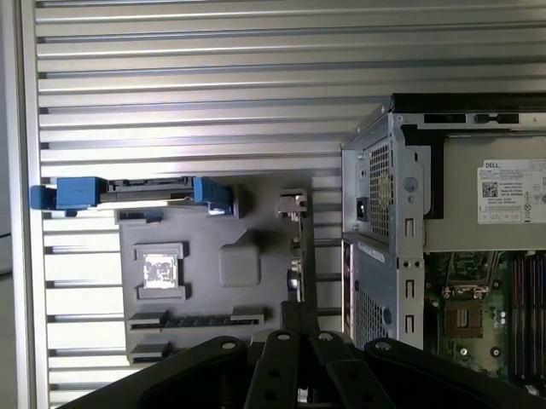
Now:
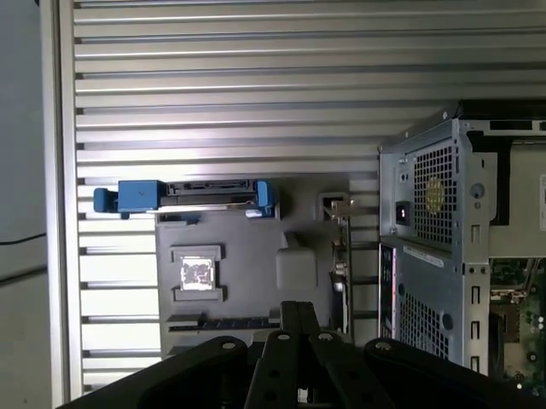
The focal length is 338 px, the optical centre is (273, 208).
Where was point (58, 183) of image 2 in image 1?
[22, 183]
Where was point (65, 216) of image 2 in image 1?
[29, 215]
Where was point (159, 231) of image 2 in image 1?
[123, 229]
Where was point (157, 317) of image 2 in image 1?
[122, 315]
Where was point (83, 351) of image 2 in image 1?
[49, 350]
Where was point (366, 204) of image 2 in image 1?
[329, 201]
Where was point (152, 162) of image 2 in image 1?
[115, 161]
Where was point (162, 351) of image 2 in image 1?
[127, 349]
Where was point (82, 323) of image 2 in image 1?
[47, 322]
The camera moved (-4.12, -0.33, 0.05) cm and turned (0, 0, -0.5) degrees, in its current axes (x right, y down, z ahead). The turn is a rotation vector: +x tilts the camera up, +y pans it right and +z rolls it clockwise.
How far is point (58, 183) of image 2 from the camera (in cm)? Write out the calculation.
Match in image 1: (22, 183)
Lens distortion: small
Without the rotation = (22, 183) rotated by (0, 0, 0.5) degrees = (22, 181)
Disparity in x = 22 - 58 = -36 px
Pixels from centre = 22 - 273 = -251 px
Depth = (focal length · move right - pixels from centre · move ahead) / disparity = (338 · (-4.12) - (-251) · 0.05) / (-36) = (-1392.56 - (-12.55)) / (-36) = -1380.01 / (-36) = 38.3 cm
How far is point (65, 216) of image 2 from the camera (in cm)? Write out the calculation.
Match in image 1: (29, 215)
Lens distortion: small
Without the rotation = (29, 215) rotated by (0, 0, 0.5) degrees = (29, 213)
Disparity in x = 29 - 65 = -36 px
Pixels from centre = 29 - 273 = -244 px
Depth = (focal length · move right - pixels from centre · move ahead) / disparity = (338 · (-4.12) - (-244) · 0.05) / (-36) = (-1392.56 - (-12.2)) / (-36) = -1380.36 / (-36) = 38.3 cm
